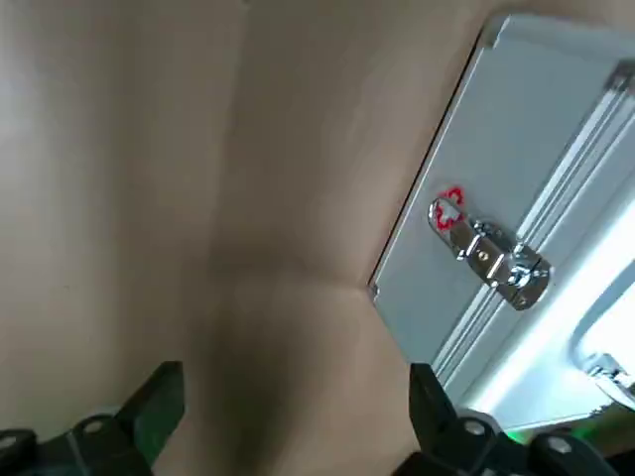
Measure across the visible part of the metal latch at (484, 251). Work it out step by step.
Actual size ~ 3.2 cm
Edge pixels: (470, 268), (504, 228)
Size in the image = sqrt((504 - 470)**2 + (268 - 228)**2) = 52 px
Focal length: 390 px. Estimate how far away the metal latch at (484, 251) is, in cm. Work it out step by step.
Depth = focal length * actual size / size in the image = 390 * 3.2 / 52 = 24.0 cm
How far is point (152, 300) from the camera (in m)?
0.31
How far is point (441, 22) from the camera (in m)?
0.25
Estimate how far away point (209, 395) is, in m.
0.40
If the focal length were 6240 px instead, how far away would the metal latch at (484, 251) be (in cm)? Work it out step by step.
Depth = focal length * actual size / size in the image = 6240 * 3.2 / 52 = 384.0 cm
